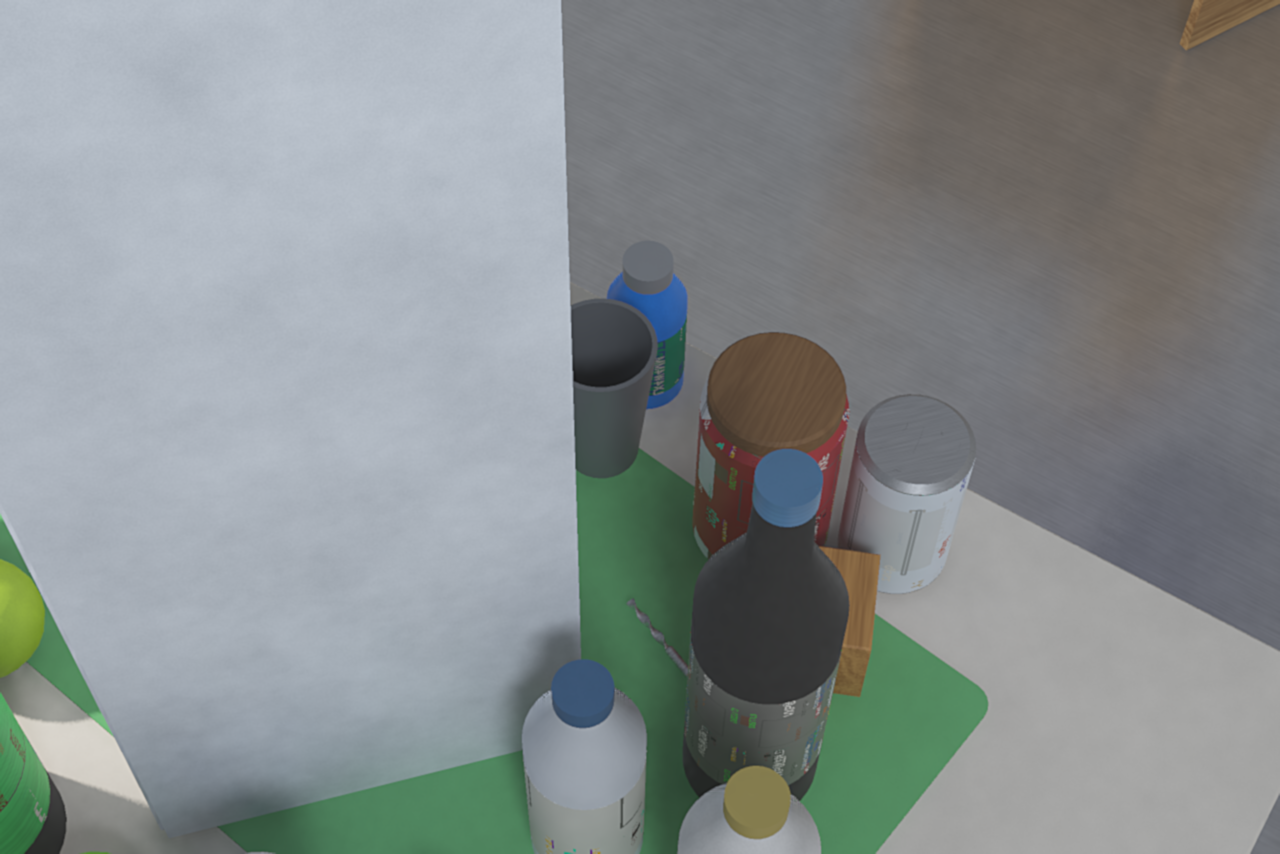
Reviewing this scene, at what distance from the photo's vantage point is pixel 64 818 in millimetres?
1100

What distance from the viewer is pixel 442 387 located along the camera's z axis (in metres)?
0.813

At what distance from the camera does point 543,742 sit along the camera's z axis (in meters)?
0.973

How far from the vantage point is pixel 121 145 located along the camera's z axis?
0.651 m

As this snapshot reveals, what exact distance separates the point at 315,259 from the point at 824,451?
1.390ft

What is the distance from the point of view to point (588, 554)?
47.15 inches

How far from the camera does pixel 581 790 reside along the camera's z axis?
976 mm

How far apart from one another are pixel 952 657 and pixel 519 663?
0.906ft

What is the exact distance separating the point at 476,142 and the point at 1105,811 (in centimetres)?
61.1

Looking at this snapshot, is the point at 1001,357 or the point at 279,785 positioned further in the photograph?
the point at 1001,357

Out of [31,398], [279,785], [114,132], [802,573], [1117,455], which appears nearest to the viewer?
[114,132]

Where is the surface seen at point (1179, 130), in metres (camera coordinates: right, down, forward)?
(0.709, -0.390, 2.630)

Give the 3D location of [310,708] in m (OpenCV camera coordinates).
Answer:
(-0.167, 0.143, 1.016)

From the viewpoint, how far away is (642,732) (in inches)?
39.02

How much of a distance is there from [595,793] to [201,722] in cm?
20.0

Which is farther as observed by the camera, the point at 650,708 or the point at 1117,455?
the point at 1117,455

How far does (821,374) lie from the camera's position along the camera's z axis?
42.77 inches
